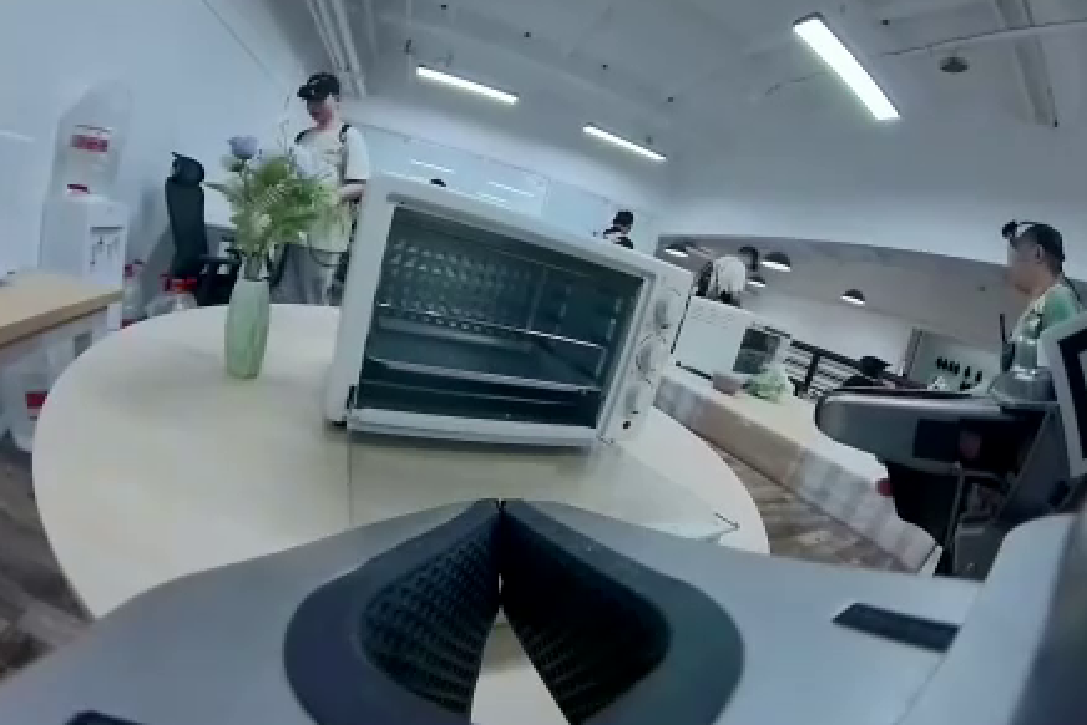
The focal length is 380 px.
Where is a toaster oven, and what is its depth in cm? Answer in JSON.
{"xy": [492, 325], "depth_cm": 65.6}
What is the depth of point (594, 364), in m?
0.533
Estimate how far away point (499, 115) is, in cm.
531.8
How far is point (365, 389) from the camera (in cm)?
39.7
